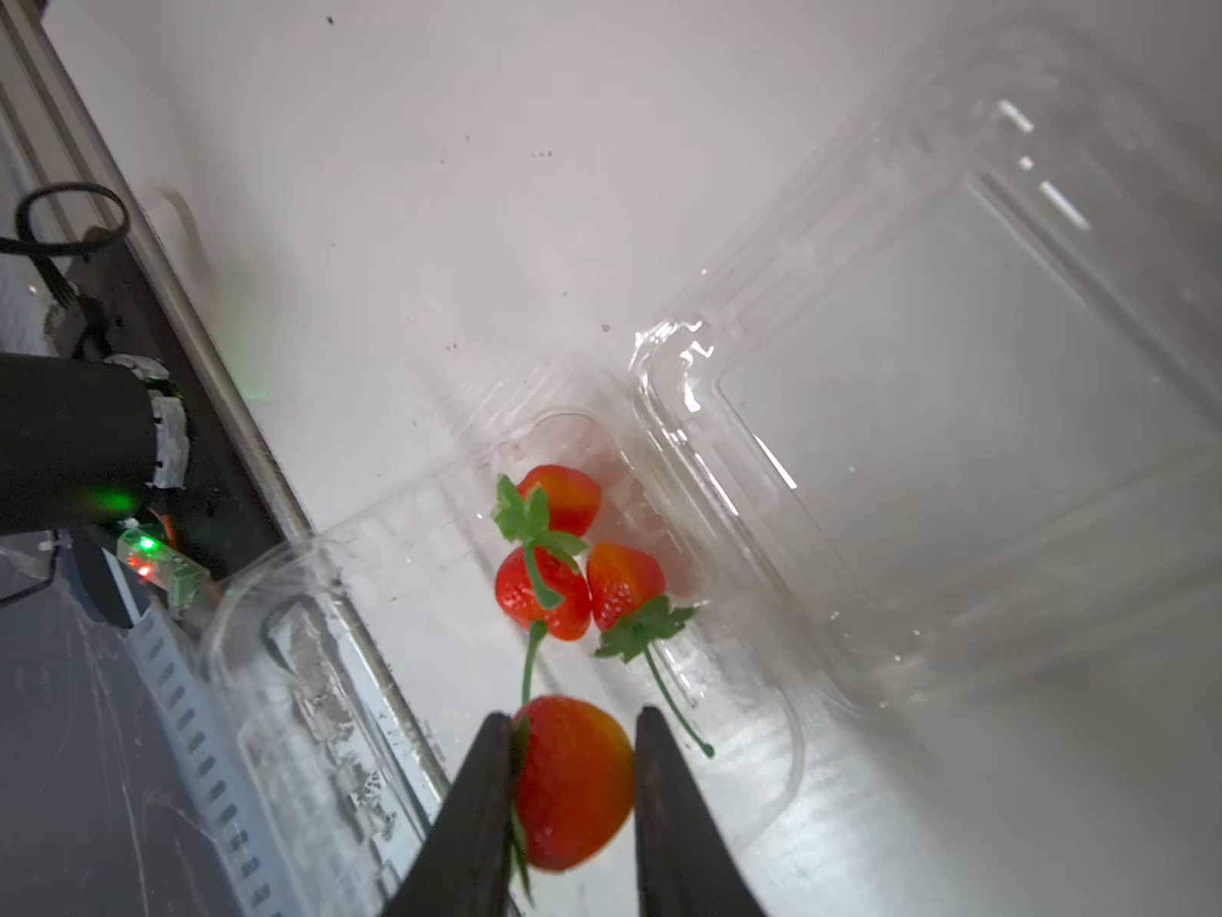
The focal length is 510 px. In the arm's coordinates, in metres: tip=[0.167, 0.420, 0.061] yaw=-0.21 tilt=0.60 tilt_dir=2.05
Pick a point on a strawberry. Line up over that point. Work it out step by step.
Strawberry: at (572, 785)
Where the gripper would land: (556, 747)
Error right in the picture ≈ 0.008 m
Error up in the picture ≈ 0.002 m
Picture right, in the arm's axes = (cos(yaw), sin(yaw)) = (cos(-0.21), sin(-0.21)) = (0.978, -0.208)
Picture up, in the arm's axes = (-sin(yaw), cos(yaw)) = (0.208, 0.978)
Move = error right × picture right + error up × picture up = 0.008 × (0.978, -0.208) + 0.002 × (0.208, 0.978) = (0.008, 0.000) m
Target = tip + move = (0.167, 0.420) + (0.008, 0.000) = (0.175, 0.420) m
Length of the move = √(0.008² + 0.000²) = 0.008 m
Lined up before the move (within 0.02 m)? 0.008 < 0.02, so yes
